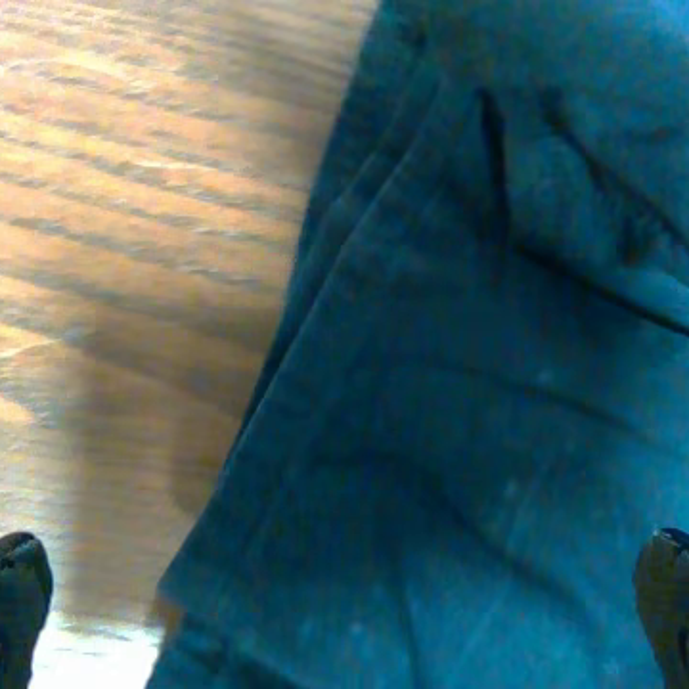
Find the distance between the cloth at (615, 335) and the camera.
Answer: 6.6 inches
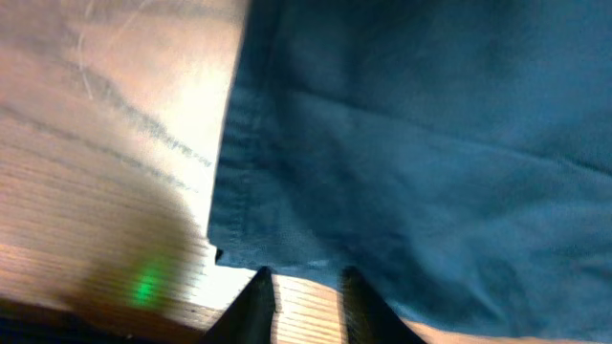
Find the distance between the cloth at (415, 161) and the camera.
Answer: 6.0 inches
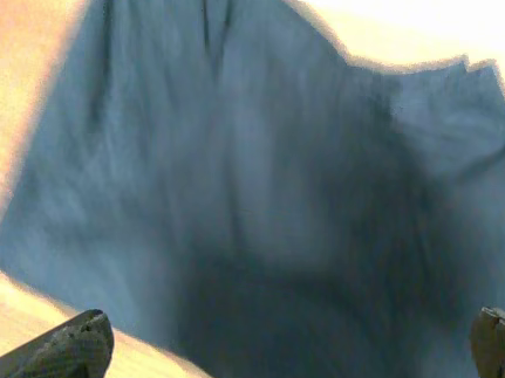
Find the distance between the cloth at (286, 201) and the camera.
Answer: 10.7 inches
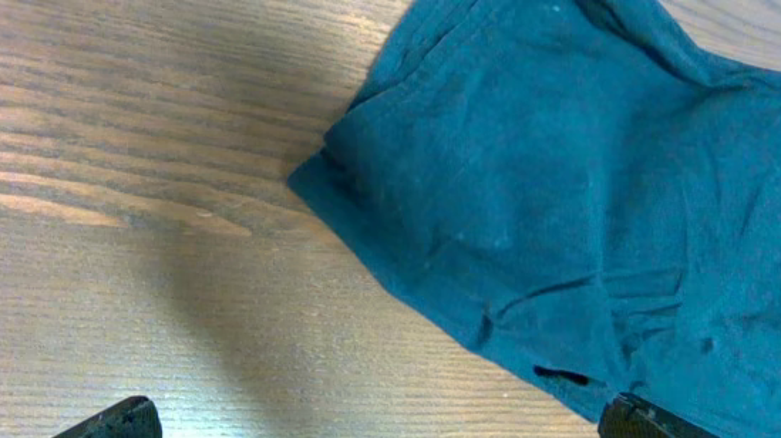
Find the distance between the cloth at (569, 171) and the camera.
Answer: 11.8 inches
